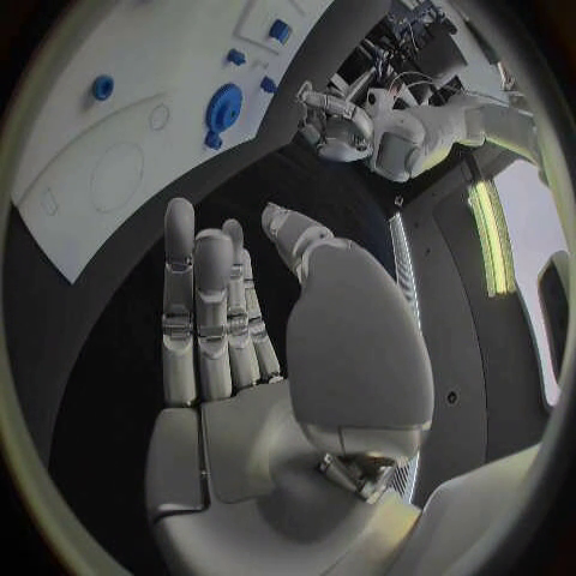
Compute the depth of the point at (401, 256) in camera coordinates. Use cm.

147.9 centimetres

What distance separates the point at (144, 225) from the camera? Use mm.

175 millimetres

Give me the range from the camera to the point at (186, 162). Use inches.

7.0 inches

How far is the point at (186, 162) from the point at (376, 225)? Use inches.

68.5 inches

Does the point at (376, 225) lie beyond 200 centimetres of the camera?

No

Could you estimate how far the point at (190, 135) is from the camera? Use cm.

15.0 centimetres

